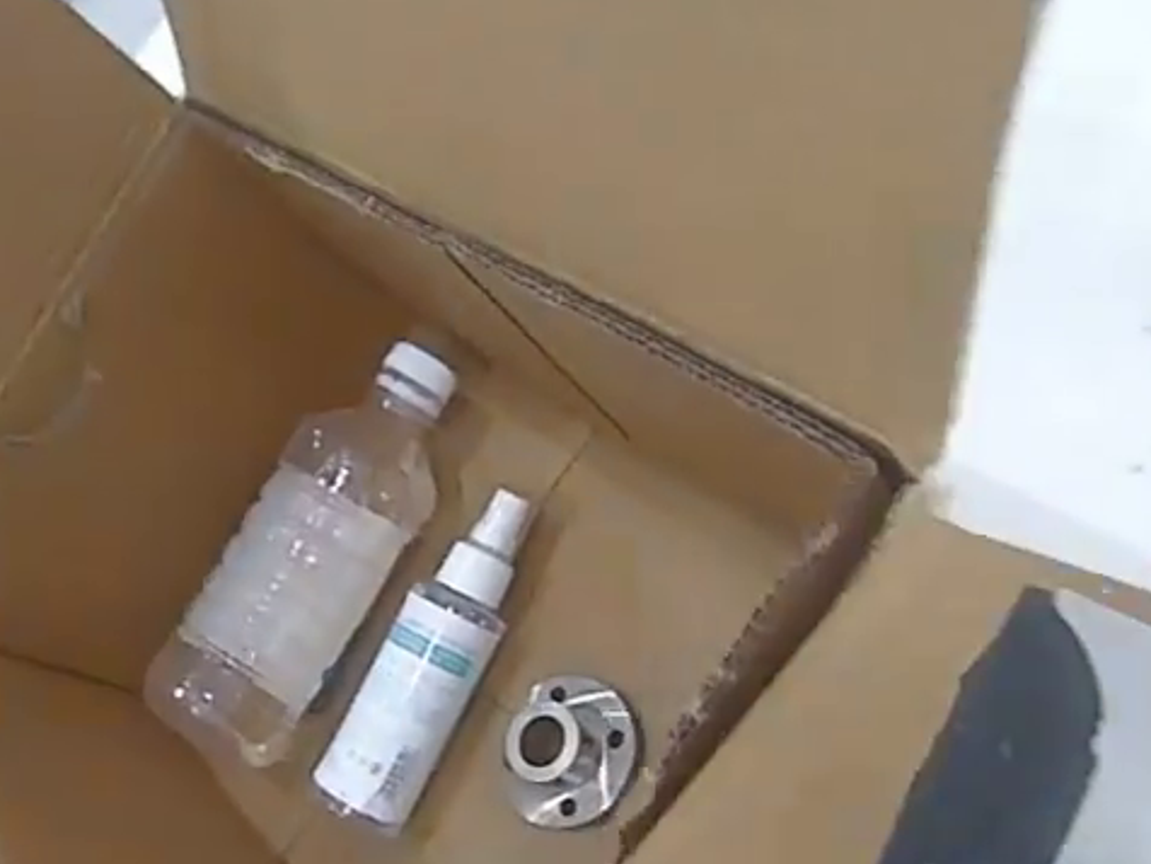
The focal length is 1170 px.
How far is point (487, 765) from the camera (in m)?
0.441
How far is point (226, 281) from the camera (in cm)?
45.3
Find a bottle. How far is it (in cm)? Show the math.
Position in the image: (342, 504)
Opposite edges: (200, 741), (435, 357)
Apparent size = sqrt((435 - 200)**2 + (741 - 357)**2) = 450 px
Actual size ~ 18.2 cm
Distance from the camera = focal length * actual size / apparent size = 1170 * 18.2 / 450 = 47.3 cm
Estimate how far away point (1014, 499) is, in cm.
35.9
